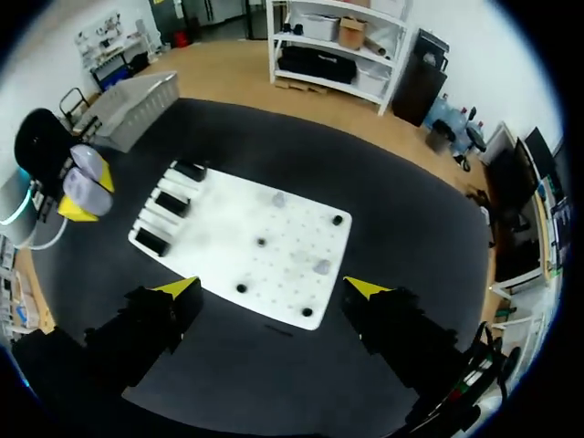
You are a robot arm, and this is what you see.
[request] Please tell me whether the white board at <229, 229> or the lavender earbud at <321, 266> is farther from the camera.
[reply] white board
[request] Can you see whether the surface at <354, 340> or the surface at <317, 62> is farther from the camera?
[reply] surface at <317, 62>
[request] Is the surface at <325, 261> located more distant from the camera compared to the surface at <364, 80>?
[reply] no
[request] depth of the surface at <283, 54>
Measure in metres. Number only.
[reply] 1.430
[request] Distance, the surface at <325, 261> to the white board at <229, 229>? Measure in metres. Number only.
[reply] 0.126
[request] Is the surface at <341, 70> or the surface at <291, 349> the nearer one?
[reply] surface at <291, 349>
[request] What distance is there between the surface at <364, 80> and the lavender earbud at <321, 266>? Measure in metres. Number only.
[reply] 1.823
